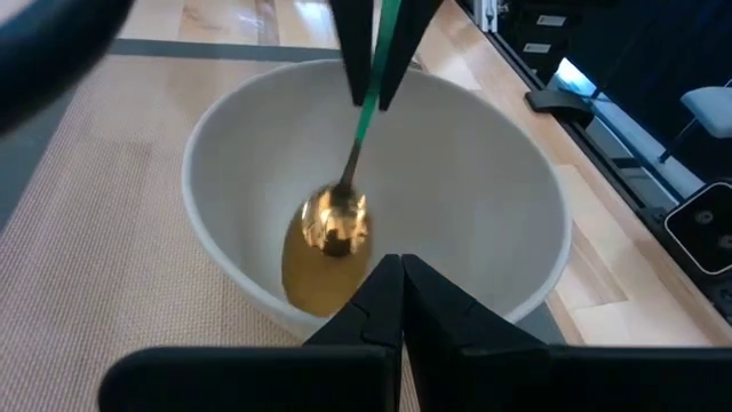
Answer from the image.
The actual distance between the spot at (x=713, y=44) and the spot at (x=440, y=29) is close to 177.3 cm.
In camera coordinates, the spot at (x=440, y=29) has a depth of 42.1 cm.
From the viewpoint of this photo, the spot at (x=379, y=203) is 20.7 cm away.
